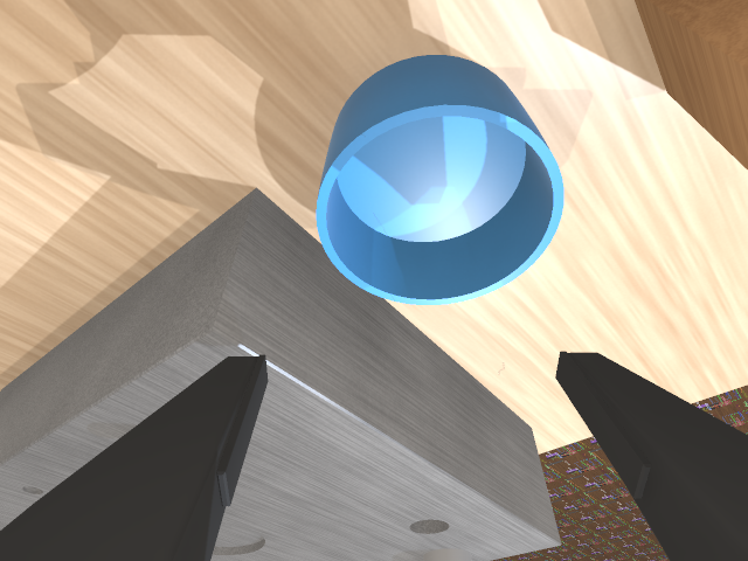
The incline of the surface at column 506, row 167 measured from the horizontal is 0 degrees.
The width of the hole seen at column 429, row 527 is 0.6 inches.
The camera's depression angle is 46 degrees.
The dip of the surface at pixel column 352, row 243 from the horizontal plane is 88 degrees.
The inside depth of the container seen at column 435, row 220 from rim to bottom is 0.8 inches.
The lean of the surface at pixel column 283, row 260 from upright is 0 degrees.
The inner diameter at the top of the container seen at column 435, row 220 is 1.9 inches.
